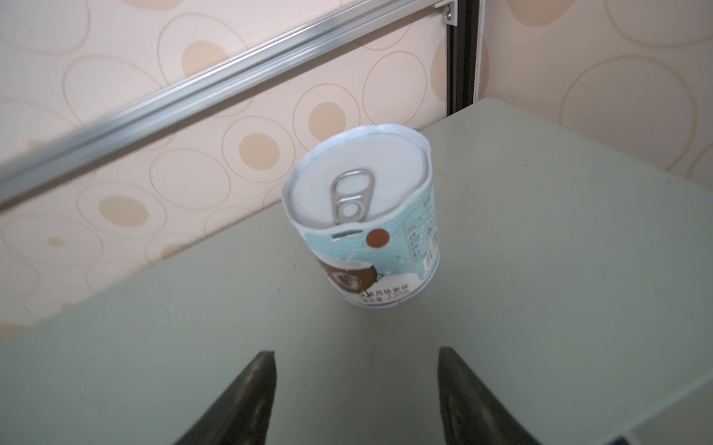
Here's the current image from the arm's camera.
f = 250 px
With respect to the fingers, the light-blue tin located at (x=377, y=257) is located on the right.
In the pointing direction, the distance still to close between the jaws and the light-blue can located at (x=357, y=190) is 1.7 inches.
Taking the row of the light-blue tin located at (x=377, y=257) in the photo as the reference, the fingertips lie below it.
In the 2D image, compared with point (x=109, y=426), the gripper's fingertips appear higher.
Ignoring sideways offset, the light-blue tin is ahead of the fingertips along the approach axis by 1.0 inches.
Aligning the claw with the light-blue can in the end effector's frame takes 0.1 inches to the right and 1.9 inches up.
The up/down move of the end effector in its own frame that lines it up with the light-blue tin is 1.0 inches up.
